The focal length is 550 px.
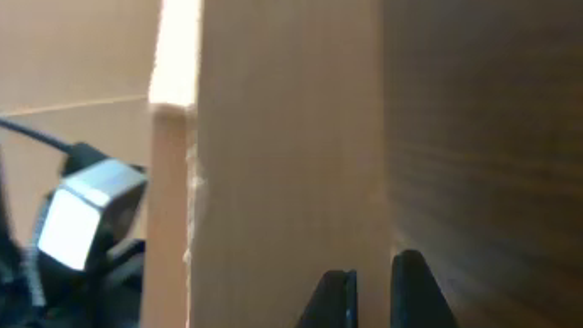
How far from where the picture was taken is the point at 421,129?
0.237m

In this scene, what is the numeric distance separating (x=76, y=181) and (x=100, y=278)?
2.51 inches

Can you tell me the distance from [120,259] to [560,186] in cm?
24.3

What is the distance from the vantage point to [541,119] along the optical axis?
16.9cm

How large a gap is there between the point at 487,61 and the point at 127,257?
23.4 cm

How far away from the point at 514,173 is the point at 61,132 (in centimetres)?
96.2

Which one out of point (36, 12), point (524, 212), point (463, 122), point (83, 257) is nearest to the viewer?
point (524, 212)

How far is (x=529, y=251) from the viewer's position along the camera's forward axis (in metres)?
0.189

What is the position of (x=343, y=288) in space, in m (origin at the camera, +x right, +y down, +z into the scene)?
(0.008, 0.018, 0.083)

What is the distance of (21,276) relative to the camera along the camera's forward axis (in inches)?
12.45

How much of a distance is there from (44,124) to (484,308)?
3.086 ft

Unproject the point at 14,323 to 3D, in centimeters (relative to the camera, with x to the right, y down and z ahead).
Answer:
(-13.5, 7.7, 29.3)

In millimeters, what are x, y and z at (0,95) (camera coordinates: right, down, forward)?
(-485, -118, 969)

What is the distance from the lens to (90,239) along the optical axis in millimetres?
271

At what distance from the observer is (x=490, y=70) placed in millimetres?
186

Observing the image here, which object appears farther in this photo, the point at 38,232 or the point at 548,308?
the point at 38,232

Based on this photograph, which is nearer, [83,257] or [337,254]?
[337,254]

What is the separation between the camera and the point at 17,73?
0.970m

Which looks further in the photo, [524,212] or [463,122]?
[463,122]

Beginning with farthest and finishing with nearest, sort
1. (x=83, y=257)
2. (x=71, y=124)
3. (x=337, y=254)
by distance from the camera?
(x=71, y=124) → (x=83, y=257) → (x=337, y=254)

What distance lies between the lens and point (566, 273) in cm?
17.3

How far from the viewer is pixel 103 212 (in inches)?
10.53

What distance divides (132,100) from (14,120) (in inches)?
7.59
